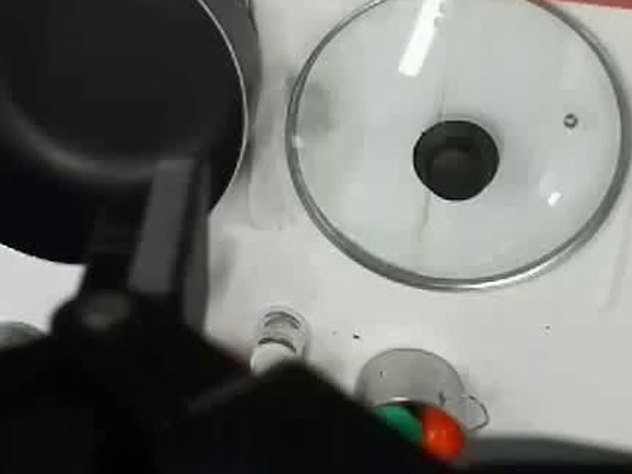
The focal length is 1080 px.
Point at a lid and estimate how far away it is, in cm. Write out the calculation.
Location: (459, 146)
Edges: (291, 135), (628, 135)
Size in pixels = 628 - 291 = 337 px
True size ≈ 24.6 cm
Distance = focal length * true size / size in pixels = 1080 * 24.6 / 337 = 78.8 cm
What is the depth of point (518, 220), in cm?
81.4
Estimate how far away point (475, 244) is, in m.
0.83
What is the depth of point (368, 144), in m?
0.81
